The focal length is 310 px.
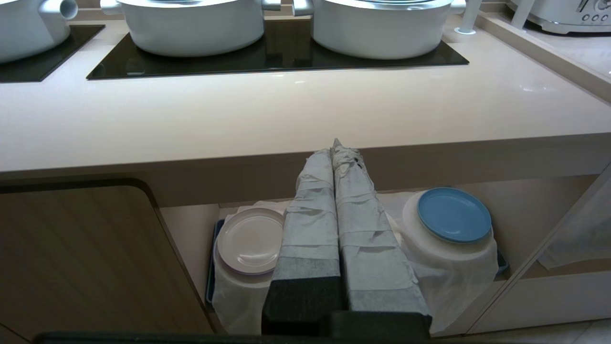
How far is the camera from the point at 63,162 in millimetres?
407

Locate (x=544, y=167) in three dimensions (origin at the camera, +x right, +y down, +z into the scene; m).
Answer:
(0.399, -0.012, 0.515)

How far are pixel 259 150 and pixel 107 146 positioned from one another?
0.708 feet

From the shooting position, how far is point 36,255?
502 millimetres

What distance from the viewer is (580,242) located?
0.870 meters

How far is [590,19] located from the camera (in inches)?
30.85

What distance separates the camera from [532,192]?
0.721m

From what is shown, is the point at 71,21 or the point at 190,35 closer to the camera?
the point at 190,35

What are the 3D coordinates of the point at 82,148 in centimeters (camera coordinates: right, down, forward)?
(-31.7, -3.7, 43.0)

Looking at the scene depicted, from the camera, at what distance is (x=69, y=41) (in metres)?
0.737

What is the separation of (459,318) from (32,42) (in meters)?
1.337

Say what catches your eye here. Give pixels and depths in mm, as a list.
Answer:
- white cloth (453,273): 786 mm
- blue plate (453,214): 867 mm
- cream plate (250,241): 802 mm

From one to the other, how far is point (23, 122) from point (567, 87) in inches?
37.72

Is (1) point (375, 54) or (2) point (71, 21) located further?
(2) point (71, 21)

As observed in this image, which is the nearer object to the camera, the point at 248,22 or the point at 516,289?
the point at 248,22

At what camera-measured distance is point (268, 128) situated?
1.544 ft

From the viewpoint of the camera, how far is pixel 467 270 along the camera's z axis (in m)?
0.788

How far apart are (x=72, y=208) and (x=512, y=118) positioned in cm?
69.4
